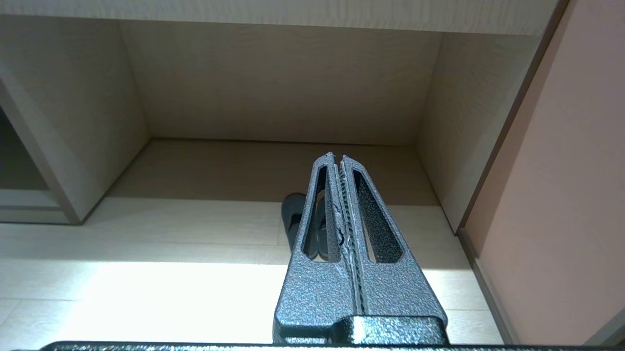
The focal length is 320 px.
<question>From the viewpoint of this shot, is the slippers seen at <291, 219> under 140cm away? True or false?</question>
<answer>True.</answer>
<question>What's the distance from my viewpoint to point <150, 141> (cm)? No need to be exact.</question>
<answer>It's 136cm away.</answer>
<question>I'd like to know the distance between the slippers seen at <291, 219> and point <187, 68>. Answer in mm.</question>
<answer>approx 727mm</answer>
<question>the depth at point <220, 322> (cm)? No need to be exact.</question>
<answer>Around 75cm.</answer>
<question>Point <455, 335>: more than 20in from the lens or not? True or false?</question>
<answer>True.</answer>
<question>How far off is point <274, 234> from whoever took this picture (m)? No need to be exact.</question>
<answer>I'd estimate 0.97m.</answer>
